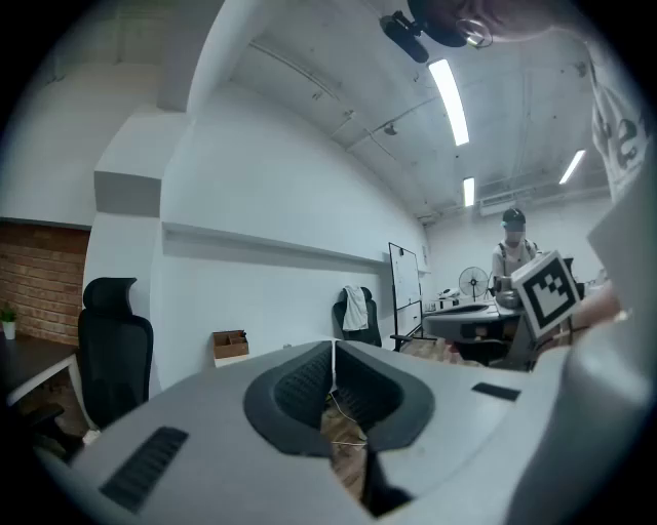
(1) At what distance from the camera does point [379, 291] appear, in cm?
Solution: 227.1 centimeters
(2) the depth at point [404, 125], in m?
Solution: 1.602 meters
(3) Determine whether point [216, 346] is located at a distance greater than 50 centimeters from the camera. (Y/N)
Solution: Y
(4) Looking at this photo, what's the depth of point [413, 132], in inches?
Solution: 66.9 inches
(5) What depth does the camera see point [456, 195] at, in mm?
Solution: 3094 millimeters
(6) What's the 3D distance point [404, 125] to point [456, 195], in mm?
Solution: 2631 millimeters
